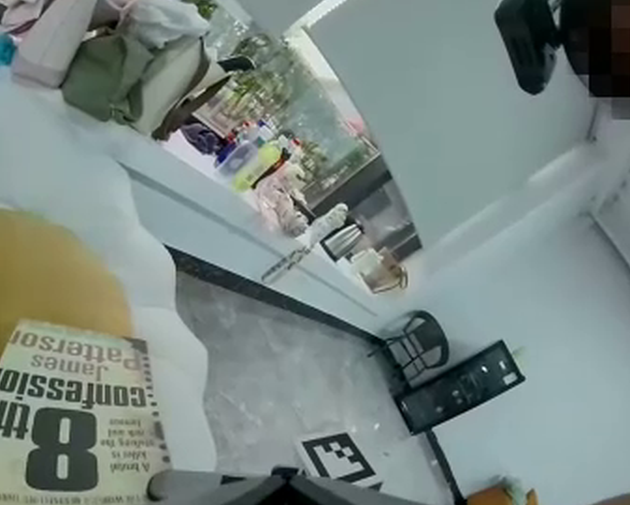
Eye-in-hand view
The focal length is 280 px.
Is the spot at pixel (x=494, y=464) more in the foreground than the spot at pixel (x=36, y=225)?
nope
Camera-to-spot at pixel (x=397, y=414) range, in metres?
2.06
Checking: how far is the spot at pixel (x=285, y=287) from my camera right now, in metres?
1.40
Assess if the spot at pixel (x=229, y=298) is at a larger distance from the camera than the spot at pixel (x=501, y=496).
nope
